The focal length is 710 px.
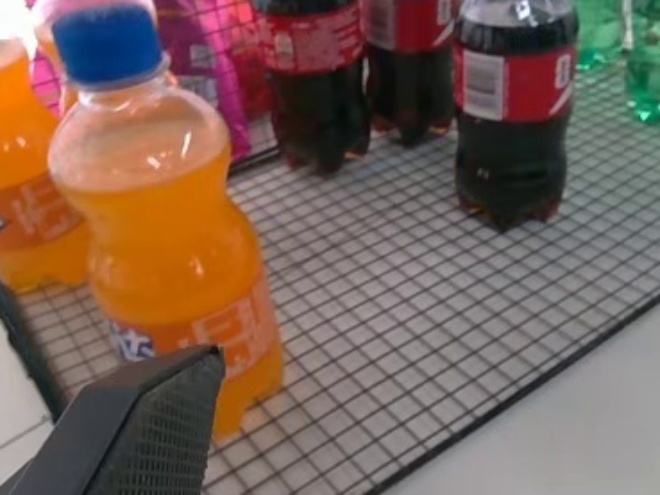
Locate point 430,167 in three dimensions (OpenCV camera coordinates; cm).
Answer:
(6.3, -5.0, 44.2)

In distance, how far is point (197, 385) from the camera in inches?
3.70

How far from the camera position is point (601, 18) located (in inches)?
19.90

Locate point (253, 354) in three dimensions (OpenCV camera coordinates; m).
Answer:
(-0.029, 0.041, 0.266)

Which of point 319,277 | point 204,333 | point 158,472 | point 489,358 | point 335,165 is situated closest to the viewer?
point 158,472

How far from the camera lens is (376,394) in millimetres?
292

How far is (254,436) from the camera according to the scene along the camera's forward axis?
283 millimetres

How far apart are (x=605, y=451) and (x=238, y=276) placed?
0.150 meters

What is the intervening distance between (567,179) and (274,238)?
17.5 centimetres

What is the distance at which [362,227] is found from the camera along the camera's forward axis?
0.394m

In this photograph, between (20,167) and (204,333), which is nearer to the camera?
(204,333)

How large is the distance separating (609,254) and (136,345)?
0.232 meters

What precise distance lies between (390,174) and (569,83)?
0.133m

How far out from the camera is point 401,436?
27.1cm

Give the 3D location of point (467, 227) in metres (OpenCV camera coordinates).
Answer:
(0.076, -0.011, 0.383)

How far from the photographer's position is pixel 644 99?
44.9 cm

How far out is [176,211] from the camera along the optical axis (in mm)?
228

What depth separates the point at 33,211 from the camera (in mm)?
349

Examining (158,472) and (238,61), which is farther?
(238,61)

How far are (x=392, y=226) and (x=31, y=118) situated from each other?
185mm

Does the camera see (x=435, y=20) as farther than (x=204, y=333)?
Yes

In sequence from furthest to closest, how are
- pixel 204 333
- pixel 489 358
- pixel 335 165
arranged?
pixel 335 165
pixel 489 358
pixel 204 333

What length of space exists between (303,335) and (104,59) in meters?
0.160
